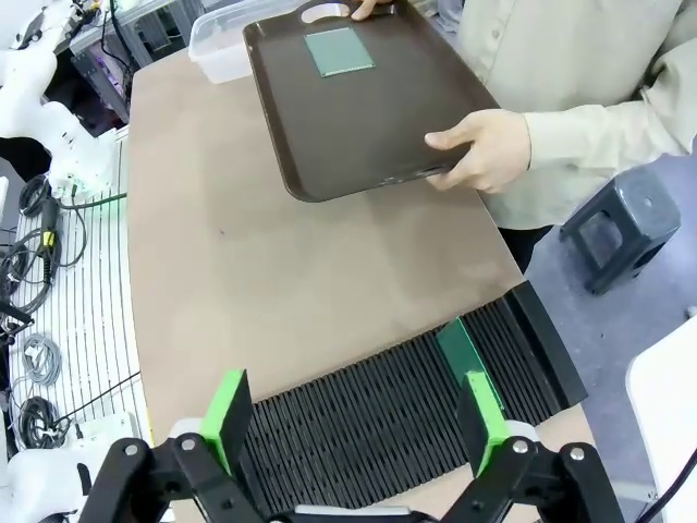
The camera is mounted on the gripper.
### the depth at pixel 489,256 in centimetres? Round it. Leave out the unit.
55

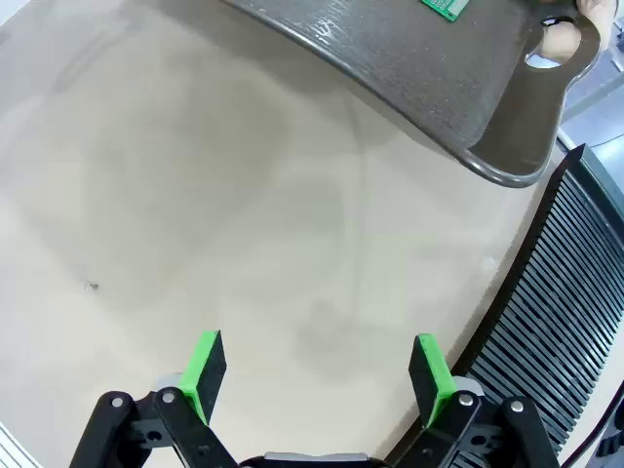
### the depth at pixel 255,168 in centimetres? Round it. Leave out the unit.
27

